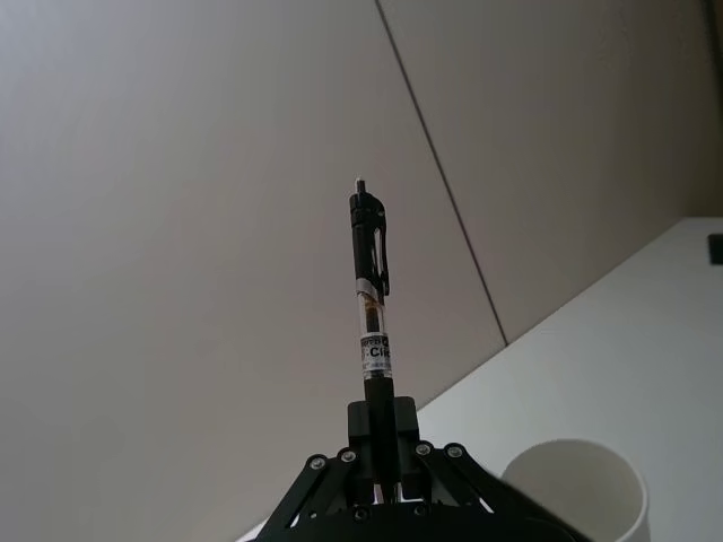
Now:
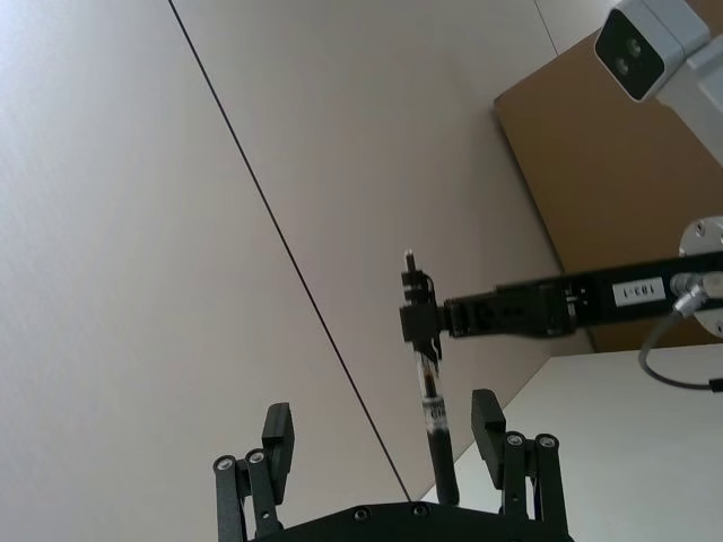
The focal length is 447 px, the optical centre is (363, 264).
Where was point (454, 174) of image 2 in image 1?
out of view
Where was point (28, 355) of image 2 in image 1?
[169, 169]
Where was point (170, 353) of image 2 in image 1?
[289, 178]
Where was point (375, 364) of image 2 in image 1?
[487, 206]
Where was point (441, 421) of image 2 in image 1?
moved
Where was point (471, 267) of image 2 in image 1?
[610, 107]
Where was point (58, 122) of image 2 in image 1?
out of view
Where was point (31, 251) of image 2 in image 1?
[160, 67]
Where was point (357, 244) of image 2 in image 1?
[481, 73]
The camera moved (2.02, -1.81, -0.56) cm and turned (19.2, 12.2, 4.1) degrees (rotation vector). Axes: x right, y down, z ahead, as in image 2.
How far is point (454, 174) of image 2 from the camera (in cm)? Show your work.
Same point in image 1: out of view, so can't triangulate
Estimated depth ~ 79.1 cm
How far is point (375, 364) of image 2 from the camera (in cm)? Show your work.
Same point in image 1: (487, 206)
Lens distortion: small
With the camera's turn undone = (487, 206) rotated by (-19.2, -12.2, -4.1) degrees = (390, 352)
Shift in x = 390 - 375 = 15 px
Pixels from centre = 390 - 363 = 27 px
Depth = (focal length * move right - pixels from centre * move ahead) / shift = (447 * 2.02 - 27 * (-0.56)) / 15 = (902.94 - (-15.12)) / 15 = 918.06 / 15 = 61.2 cm
